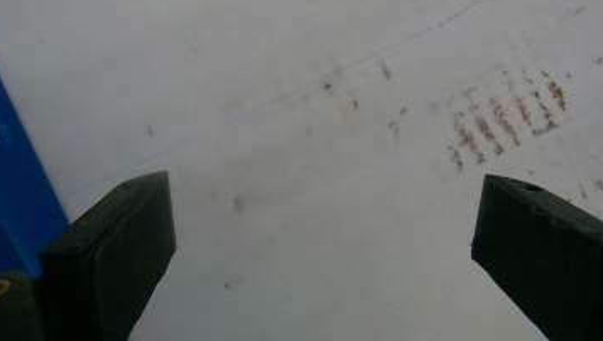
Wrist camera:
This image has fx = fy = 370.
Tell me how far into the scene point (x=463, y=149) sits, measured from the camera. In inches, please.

Close to 7.8 in.

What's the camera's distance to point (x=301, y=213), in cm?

I'd say 19.2 cm.

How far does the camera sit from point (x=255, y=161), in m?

Roughly 0.189 m from the viewpoint.

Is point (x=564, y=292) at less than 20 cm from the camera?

yes

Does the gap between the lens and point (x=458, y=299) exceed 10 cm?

yes

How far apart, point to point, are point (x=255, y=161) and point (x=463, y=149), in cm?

Roughly 11.1 cm.

